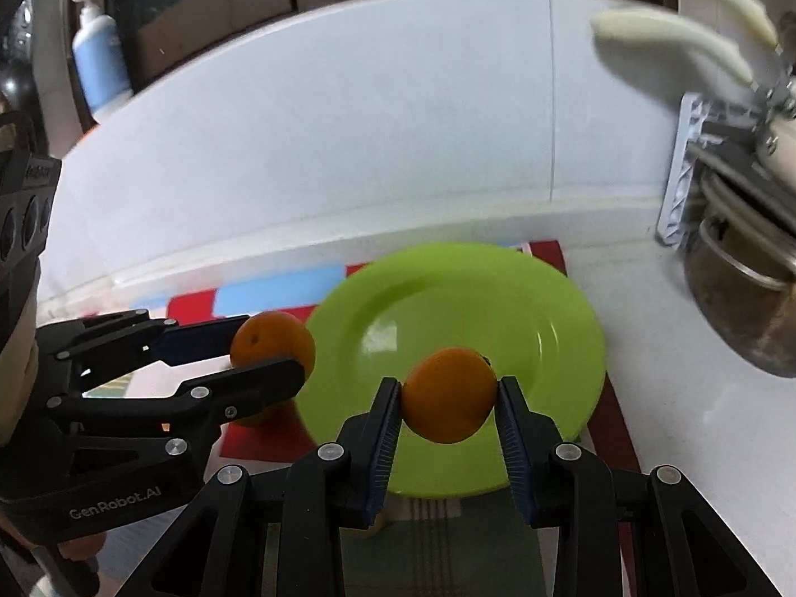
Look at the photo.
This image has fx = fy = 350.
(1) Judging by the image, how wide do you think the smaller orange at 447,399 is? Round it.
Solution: 3 centimetres
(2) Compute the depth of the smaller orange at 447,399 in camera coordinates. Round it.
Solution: 11 centimetres
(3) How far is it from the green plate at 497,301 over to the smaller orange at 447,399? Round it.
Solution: 18 centimetres
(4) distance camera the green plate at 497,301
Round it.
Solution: 28 centimetres
